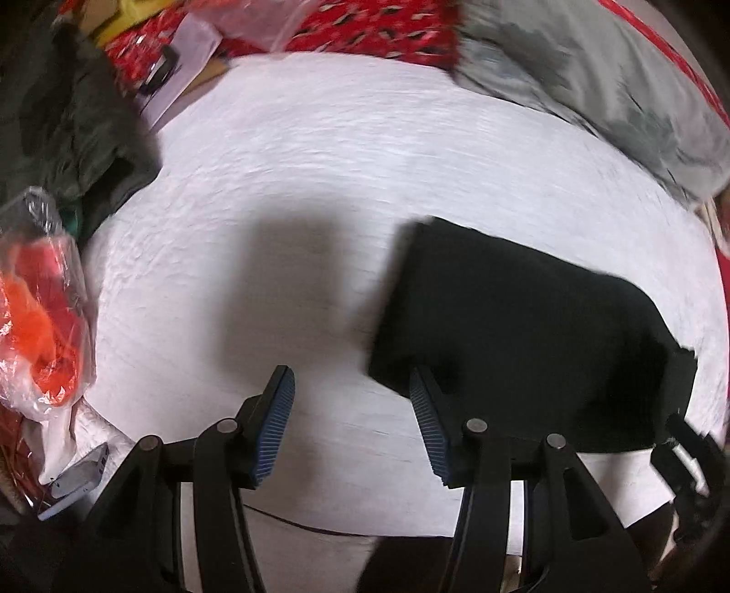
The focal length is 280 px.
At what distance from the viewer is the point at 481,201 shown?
20.4 centimetres

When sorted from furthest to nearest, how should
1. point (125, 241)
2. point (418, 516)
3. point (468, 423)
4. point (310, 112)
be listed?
1. point (310, 112)
2. point (125, 241)
3. point (418, 516)
4. point (468, 423)

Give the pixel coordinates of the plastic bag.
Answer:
(41, 319)

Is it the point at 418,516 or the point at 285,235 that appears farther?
the point at 285,235

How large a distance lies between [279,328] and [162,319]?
98 mm

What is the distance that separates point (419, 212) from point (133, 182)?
31.8 cm

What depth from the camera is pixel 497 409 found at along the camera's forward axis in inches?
5.33

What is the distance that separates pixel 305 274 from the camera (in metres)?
0.18

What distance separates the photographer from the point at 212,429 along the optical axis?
0.233 feet

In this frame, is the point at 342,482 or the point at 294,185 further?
the point at 294,185

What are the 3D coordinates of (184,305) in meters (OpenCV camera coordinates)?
(-0.124, 0.005, 0.181)

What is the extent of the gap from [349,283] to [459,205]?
109 millimetres

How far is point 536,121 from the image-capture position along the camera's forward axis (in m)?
0.26

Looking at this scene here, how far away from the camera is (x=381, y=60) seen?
323 mm

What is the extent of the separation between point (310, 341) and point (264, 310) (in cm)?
3.7

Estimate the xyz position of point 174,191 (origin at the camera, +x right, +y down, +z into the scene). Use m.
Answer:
(-0.179, -0.108, 0.226)

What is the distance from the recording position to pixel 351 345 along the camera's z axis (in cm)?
16.9

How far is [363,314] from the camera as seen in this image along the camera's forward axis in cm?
17.5
